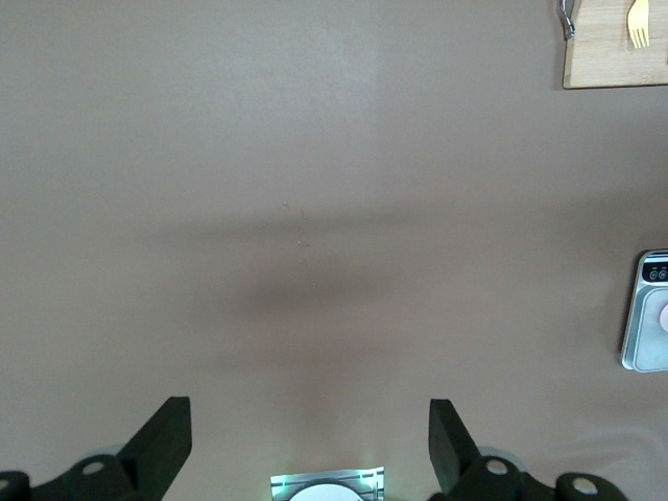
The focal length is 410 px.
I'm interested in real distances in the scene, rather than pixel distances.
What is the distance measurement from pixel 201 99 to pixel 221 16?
0.322 feet

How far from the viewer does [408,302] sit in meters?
0.608

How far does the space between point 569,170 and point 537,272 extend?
0.155 m

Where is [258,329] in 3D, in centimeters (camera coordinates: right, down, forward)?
(-11.7, 11.0, 60.1)

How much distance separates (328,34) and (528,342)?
1.784ft

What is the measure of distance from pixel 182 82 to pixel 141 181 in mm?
135

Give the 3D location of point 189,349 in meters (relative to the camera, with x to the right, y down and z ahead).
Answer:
(-0.220, 0.140, 0.601)

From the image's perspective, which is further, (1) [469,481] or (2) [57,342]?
(2) [57,342]

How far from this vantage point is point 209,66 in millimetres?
489

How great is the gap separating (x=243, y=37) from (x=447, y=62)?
254mm

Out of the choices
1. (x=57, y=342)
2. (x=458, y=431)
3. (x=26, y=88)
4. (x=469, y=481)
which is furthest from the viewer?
(x=57, y=342)

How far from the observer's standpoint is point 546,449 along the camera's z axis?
2.368 ft

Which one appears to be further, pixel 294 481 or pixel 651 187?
pixel 294 481

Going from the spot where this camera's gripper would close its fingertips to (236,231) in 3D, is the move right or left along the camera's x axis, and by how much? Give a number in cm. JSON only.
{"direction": "left", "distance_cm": 12.8}

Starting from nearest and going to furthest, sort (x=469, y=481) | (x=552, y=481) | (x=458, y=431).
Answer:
(x=469, y=481) → (x=458, y=431) → (x=552, y=481)

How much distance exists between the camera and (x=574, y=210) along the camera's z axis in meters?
0.587

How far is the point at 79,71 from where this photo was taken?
0.479m

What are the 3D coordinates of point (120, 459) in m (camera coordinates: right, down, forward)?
(-0.061, 0.057, 0.112)

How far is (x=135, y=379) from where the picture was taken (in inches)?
24.00

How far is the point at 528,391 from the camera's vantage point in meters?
0.679

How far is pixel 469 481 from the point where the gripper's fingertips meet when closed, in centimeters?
7.8

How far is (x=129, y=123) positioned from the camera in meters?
0.501

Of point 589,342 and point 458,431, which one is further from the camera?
point 589,342

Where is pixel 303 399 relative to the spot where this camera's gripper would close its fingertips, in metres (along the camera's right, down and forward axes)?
(-0.044, 0.168, 0.481)

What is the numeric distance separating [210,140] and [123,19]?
162 mm

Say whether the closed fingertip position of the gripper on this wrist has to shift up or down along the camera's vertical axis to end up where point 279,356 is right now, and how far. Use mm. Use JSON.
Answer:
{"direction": "down", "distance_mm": 93}

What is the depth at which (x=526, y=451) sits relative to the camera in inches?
28.35
